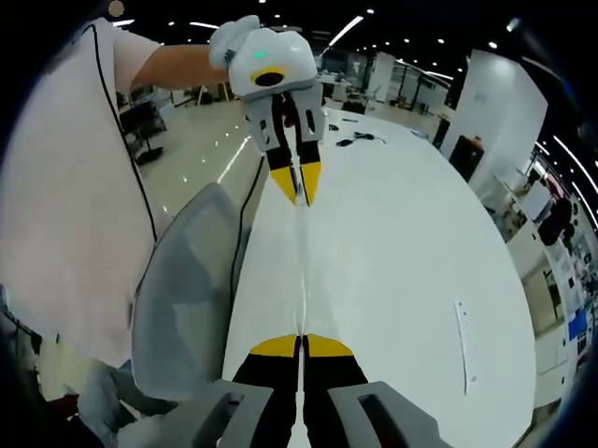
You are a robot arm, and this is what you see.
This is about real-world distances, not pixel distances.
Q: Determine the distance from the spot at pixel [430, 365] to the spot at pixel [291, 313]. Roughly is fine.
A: roughly 35 cm
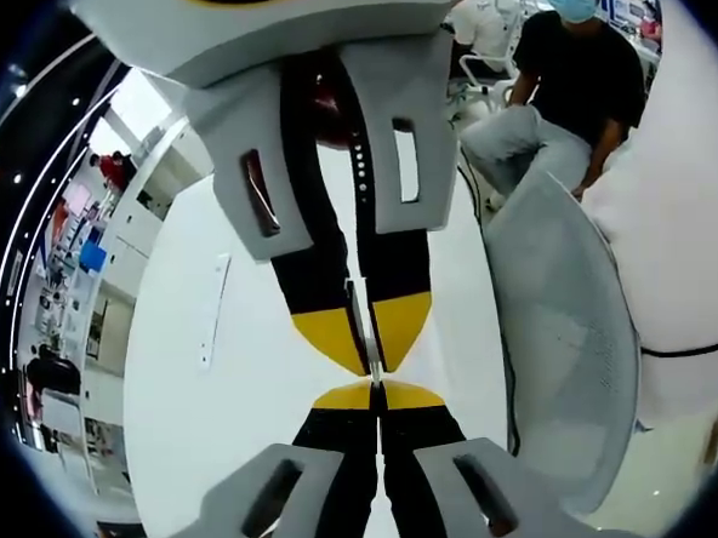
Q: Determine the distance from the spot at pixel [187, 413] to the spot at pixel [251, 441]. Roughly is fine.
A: roughly 23 cm
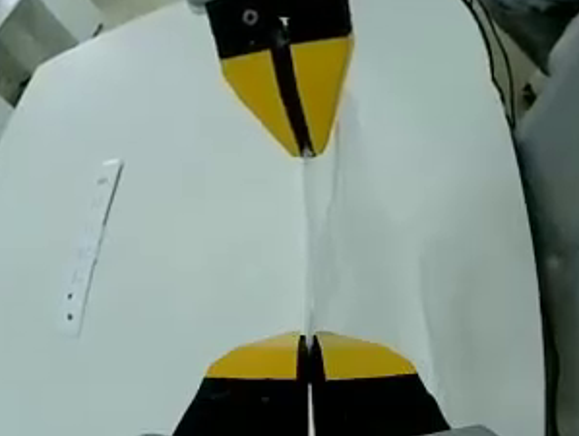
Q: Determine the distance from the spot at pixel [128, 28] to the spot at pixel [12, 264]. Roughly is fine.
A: roughly 62 cm
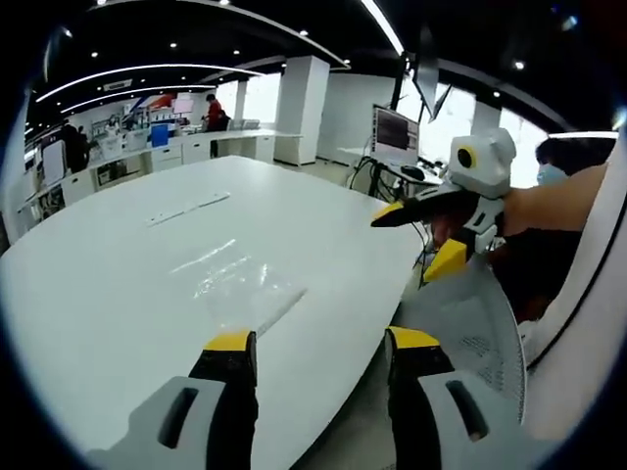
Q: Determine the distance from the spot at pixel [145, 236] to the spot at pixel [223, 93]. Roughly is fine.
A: roughly 722 cm
